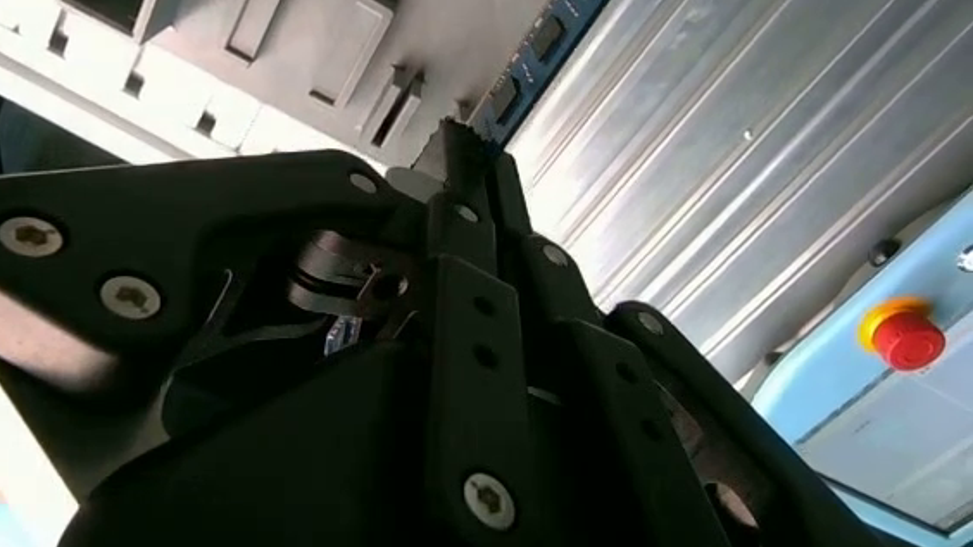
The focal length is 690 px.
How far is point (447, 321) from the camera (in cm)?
8.9
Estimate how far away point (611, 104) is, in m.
0.339
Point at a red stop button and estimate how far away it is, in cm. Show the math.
Location: (908, 339)
Edge pixels: (888, 318), (929, 364)
Span in pixels = √((929 − 888)² + (364 − 318)²) = 62 px
Physical span ≈ 2.9 cm
Depth = focal length × physical span ÷ span in pixels = 690 × 2.9 ÷ 62 = 32.3 cm
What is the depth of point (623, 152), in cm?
35.1
